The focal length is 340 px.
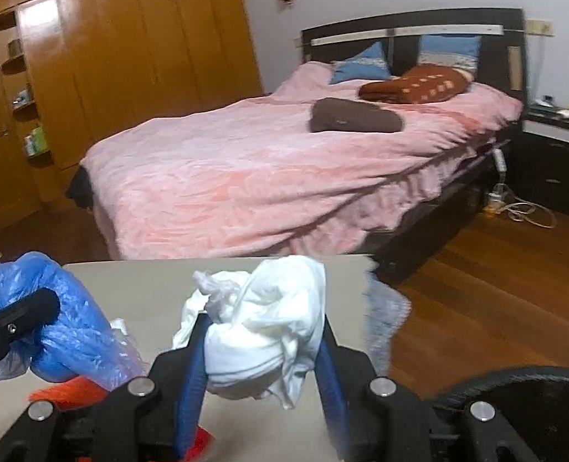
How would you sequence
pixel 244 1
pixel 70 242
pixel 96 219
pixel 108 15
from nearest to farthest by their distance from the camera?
pixel 96 219 → pixel 70 242 → pixel 108 15 → pixel 244 1

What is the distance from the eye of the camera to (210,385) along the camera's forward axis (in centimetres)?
9.4

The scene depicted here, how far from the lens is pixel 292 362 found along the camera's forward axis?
0.305 feet

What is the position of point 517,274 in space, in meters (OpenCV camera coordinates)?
(0.865, 0.151, 1.033)

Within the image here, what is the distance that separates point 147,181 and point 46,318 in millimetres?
693

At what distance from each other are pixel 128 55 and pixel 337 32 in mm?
1868

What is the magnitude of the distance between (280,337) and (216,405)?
23.9 cm

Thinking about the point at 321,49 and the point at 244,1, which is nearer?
the point at 321,49

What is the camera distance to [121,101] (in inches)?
106.75

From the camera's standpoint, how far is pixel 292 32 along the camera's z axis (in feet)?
9.205

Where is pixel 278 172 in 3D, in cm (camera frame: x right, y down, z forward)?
(-1.3, -14.1, 81.3)

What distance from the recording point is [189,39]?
289.8 centimetres

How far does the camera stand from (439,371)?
0.787m

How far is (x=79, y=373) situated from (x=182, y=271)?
34.9 centimetres

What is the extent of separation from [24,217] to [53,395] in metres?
3.604

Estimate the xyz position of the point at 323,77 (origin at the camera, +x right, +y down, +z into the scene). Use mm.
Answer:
(297, -1113, 2282)

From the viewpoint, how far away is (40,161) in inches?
100.84

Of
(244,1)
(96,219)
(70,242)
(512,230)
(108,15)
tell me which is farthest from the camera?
(244,1)

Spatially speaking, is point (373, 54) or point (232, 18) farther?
point (232, 18)

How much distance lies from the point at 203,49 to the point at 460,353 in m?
3.351

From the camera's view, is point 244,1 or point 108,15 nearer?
point 108,15

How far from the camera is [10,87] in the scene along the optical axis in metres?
2.187

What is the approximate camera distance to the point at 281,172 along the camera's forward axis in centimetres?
81.4
